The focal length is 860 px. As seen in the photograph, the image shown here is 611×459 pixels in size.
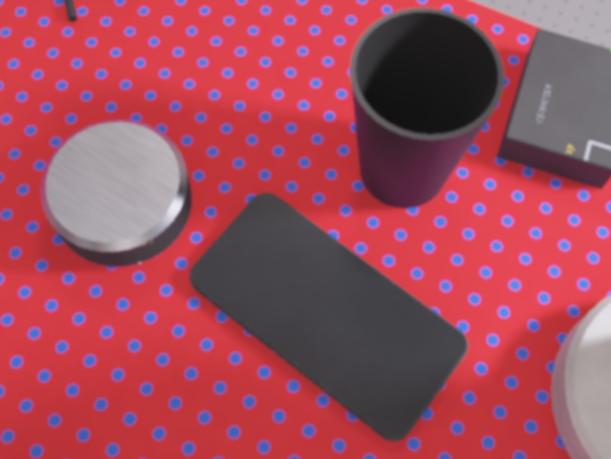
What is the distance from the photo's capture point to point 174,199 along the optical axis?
0.50 meters

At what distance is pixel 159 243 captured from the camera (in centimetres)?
50.2

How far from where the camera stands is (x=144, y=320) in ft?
1.66

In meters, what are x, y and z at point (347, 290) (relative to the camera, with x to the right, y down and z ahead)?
(0.024, 0.035, 0.503)

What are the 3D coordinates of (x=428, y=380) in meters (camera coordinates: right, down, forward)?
(0.069, 0.085, 0.484)

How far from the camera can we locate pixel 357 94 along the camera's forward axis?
0.43m

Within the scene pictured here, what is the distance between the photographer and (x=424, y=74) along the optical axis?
1.628 feet

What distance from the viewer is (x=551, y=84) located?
1.748 feet

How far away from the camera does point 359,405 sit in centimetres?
47.8

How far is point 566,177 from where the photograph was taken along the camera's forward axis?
538 mm

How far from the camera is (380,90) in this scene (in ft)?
1.64
